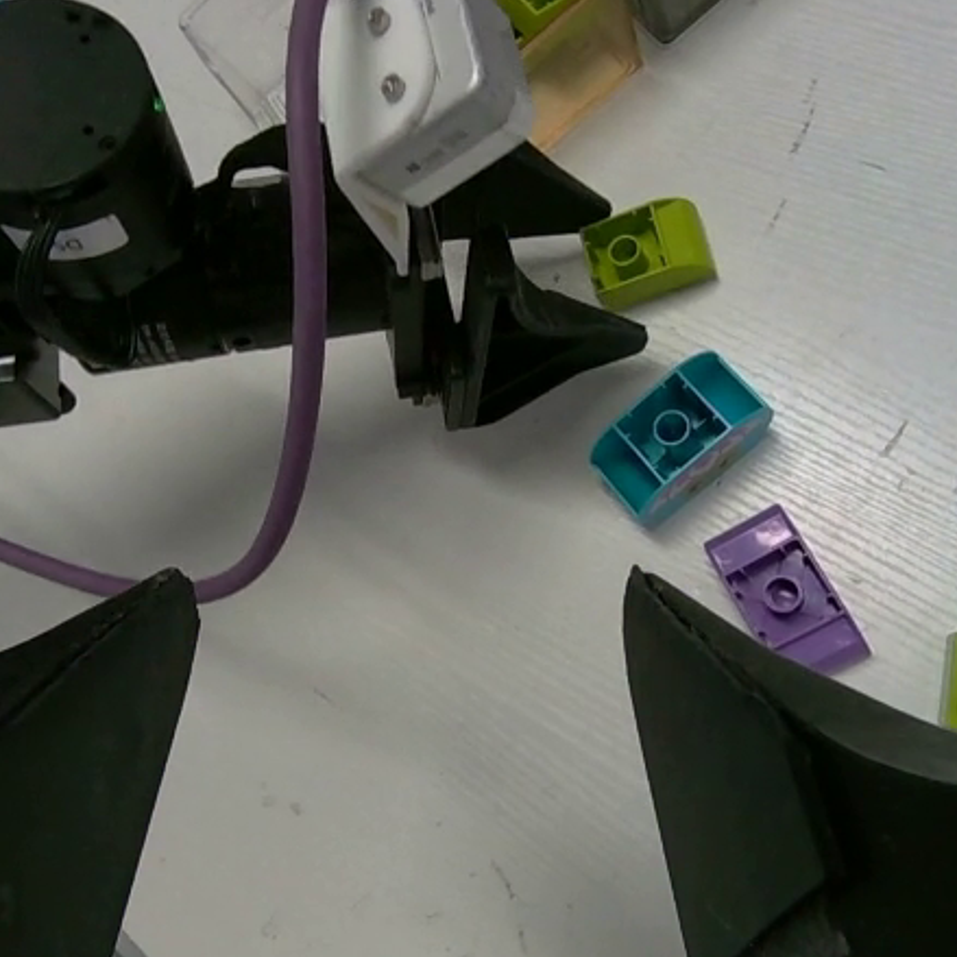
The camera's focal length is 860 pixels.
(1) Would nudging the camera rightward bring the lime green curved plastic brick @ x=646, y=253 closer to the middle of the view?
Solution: yes
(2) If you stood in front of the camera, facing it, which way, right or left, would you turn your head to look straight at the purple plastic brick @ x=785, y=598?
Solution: left
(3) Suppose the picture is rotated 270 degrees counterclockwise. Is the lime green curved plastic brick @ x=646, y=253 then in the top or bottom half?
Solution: bottom
